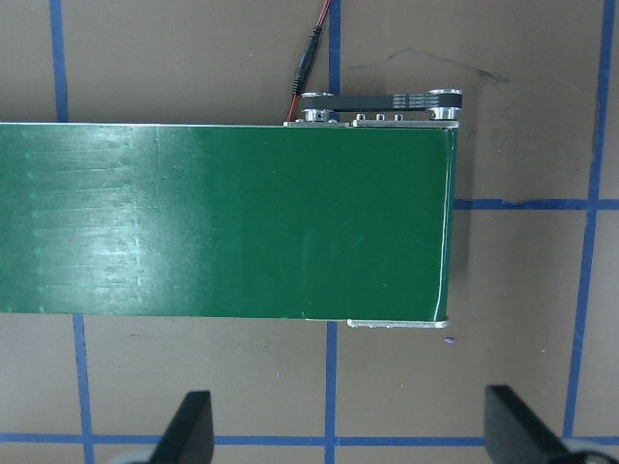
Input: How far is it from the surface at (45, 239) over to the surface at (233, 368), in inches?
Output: That's roughly 8.0 in.
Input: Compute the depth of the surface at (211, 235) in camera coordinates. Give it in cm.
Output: 35.1 cm, roughly.
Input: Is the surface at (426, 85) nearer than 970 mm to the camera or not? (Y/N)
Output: Y
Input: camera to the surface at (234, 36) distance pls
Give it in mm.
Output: Its depth is about 389 mm.
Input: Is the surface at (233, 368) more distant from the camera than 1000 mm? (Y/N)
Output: N
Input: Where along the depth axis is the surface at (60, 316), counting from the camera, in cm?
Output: It's about 43.1 cm away.
